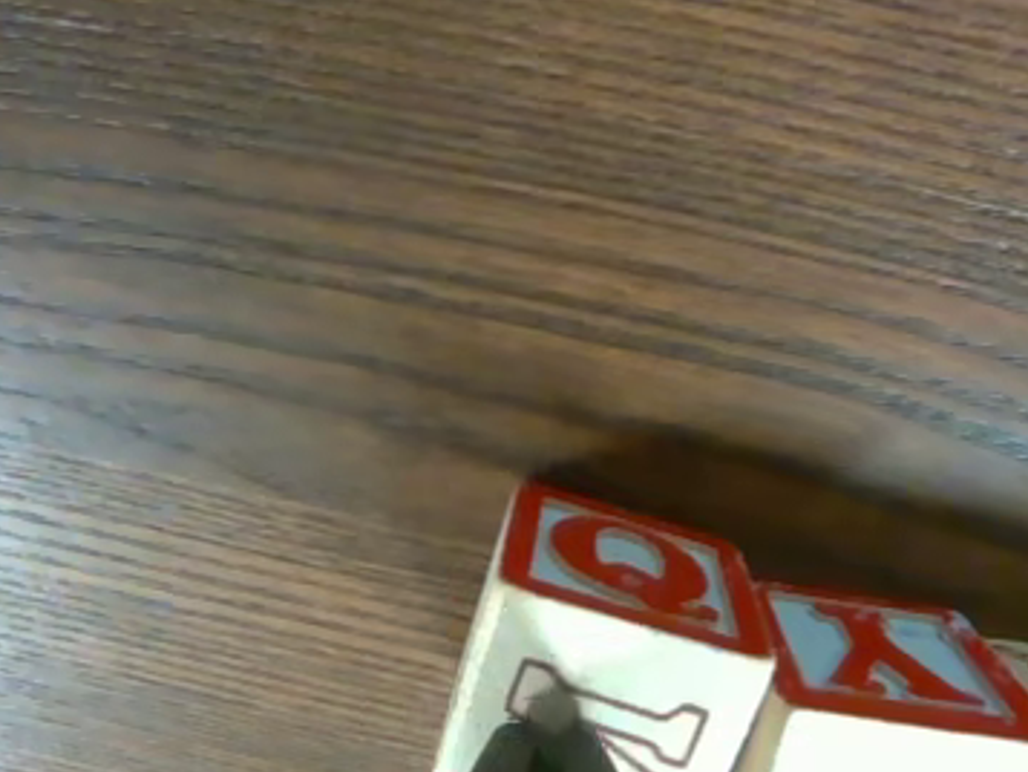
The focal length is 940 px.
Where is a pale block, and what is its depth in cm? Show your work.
Location: (617, 620)
Endpoints: (468, 647), (744, 731)
Span in the image = sqrt((744 - 468)^2 + (731 - 647)^2) = 288 px
Real span: about 2.9 cm
Depth = focal length * real span / span in the image = 940 * 2.9 / 288 = 9.5 cm
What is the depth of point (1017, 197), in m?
0.107
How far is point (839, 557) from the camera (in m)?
0.121
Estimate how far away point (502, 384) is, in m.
0.117
